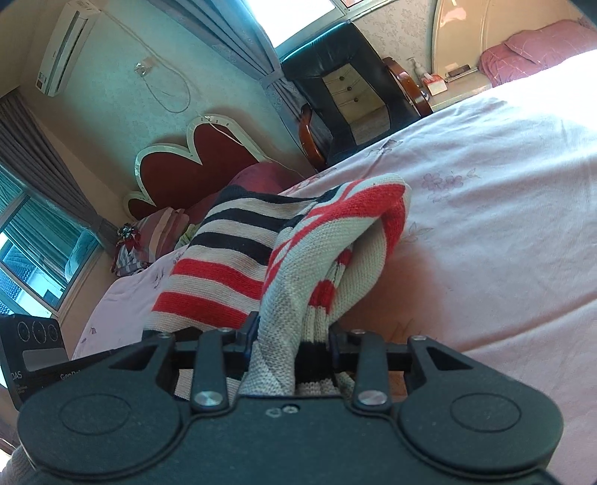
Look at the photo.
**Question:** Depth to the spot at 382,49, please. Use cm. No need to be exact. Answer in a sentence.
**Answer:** From the look of it, the spot at 382,49 is 111 cm from the camera.

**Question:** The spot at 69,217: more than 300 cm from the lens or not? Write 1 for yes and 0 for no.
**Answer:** 0

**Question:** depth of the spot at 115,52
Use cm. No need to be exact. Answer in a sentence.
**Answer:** The spot at 115,52 has a depth from the camera of 120 cm.

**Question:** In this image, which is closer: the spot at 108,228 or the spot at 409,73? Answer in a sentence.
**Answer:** In this photo, of the spot at 108,228 and the spot at 409,73, the one closer to the camera is the spot at 409,73.

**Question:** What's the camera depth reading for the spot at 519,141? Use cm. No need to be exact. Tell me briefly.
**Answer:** The depth of the spot at 519,141 is 18 cm.

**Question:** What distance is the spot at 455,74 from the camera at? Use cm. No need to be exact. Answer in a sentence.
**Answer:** The distance between the camera and the spot at 455,74 comes out to 103 cm.

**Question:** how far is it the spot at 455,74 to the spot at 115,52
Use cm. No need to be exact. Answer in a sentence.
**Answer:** The distance of the spot at 455,74 from the spot at 115,52 is about 209 cm.

